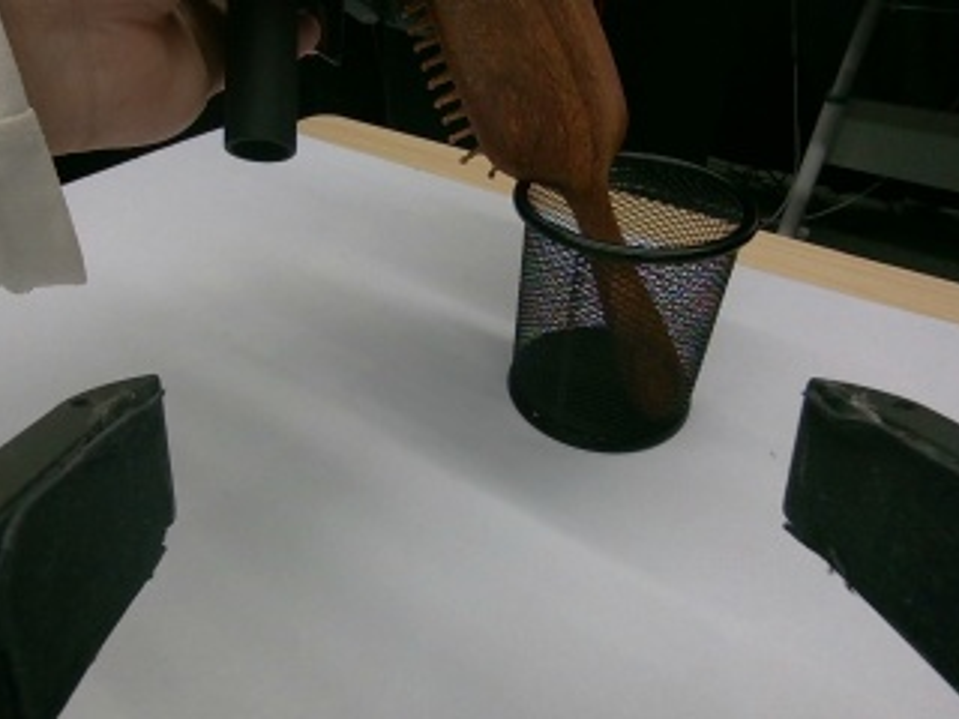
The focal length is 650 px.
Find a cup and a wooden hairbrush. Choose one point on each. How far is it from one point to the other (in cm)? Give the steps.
Cup: at (615, 301), depth ≈ 23.0 cm
Wooden hairbrush: at (519, 61), depth ≈ 23.7 cm
Gap across the image ≈ 9.4 cm
Depth gap = 23.7 - 23.0 = 0.7 cm
Total distance = √(gap across the image² + depth gap²) = √(9.4² + 0.7²) = 9.4 cm
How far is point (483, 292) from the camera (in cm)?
37.3
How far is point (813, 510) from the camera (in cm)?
8.3
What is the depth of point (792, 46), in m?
1.494
